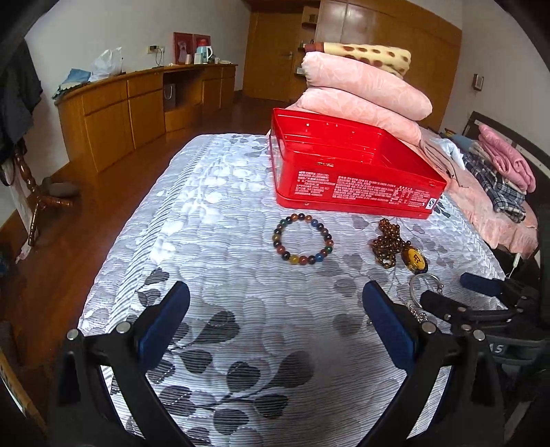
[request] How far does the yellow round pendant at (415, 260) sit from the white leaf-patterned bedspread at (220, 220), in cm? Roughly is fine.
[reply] approx 22cm
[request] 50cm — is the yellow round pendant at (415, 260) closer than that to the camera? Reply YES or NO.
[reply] YES
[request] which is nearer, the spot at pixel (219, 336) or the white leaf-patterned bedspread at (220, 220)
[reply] It looks like the spot at pixel (219, 336) is nearer.
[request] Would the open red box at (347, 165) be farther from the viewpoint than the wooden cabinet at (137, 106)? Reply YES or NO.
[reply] NO
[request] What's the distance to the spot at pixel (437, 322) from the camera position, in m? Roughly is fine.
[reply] The spot at pixel (437, 322) sits about 0.15m away.
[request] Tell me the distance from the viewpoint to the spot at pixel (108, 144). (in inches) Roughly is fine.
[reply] Close to 40in.
